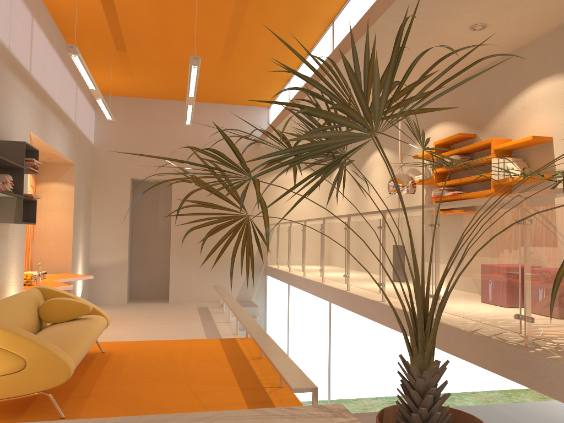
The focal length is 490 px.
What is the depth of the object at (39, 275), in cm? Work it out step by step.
Opposite edges: (40, 263), (39, 285)
True span ≈ 28.1 cm
Apparent span = sqrt((40 - 39)^2 + (285 - 263)^2) = 22 px
Distance from the camera = focal length * true span / apparent span = 490 * 28.1 / 22 = 625.9 cm
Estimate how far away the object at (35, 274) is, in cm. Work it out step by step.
Opposite edges: (23, 274), (47, 273)
True span ≈ 33.4 cm
Apparent span = sqrt((47 - 23)^2 + (274 - 273)^2) = 24 px
Distance from the camera = focal length * true span / apparent span = 490 * 33.4 / 24 = 681.9 cm
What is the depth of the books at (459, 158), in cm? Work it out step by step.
Opposite edges: (449, 157), (472, 158)
True span ≈ 28.0 cm
Apparent span = sqrt((472 - 449)^2 + (158 - 157)^2) = 23 px
Distance from the camera = focal length * true span / apparent span = 490 * 28.0 / 23 = 596.5 cm
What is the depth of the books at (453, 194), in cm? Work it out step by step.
Opposite edges: (443, 195), (462, 192)
True span ≈ 22.2 cm
Apparent span = sqrt((462 - 443)^2 + (195 - 192)^2) = 19 px
Distance from the camera = focal length * true span / apparent span = 490 * 22.2 / 19 = 572.5 cm
